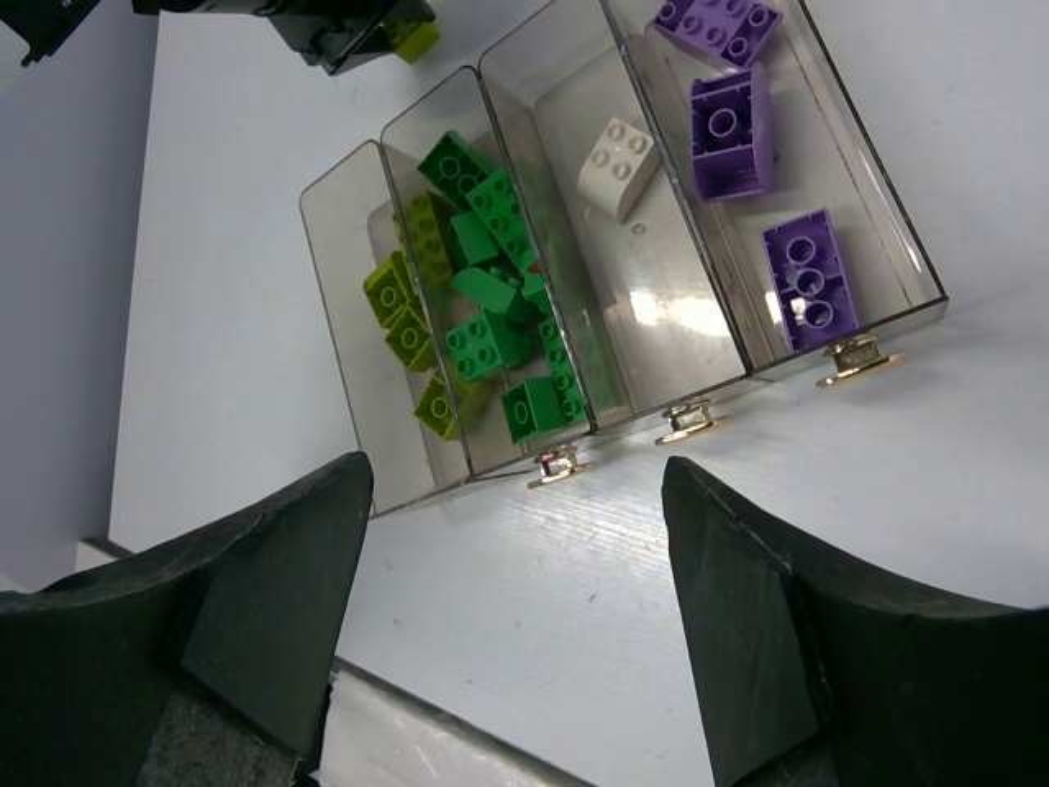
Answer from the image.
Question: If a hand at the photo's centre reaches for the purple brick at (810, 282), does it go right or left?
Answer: Right

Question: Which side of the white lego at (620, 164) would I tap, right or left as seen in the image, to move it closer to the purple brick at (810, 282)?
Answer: Left

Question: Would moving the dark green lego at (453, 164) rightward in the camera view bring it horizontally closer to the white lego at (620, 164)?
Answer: Yes

